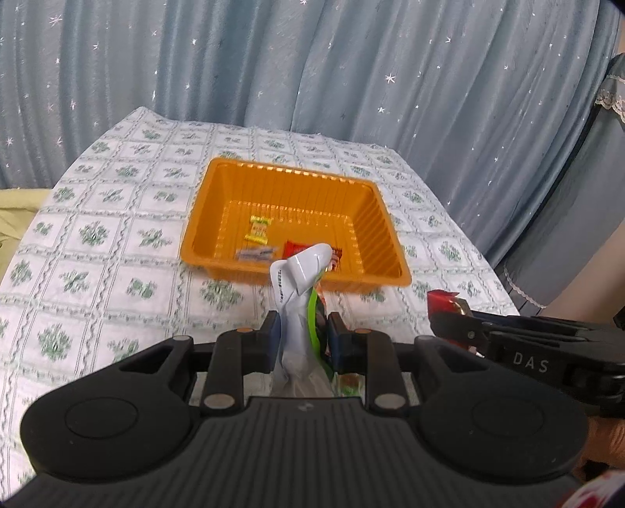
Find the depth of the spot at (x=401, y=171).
71.2 cm
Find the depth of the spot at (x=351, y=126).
82.5 cm
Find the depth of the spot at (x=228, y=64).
65.5 cm
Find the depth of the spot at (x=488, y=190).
114.6 cm
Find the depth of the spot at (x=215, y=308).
32.1 cm
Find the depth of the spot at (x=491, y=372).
6.3 cm
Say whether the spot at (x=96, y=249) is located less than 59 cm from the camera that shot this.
yes
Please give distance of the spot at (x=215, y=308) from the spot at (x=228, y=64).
66.0 cm
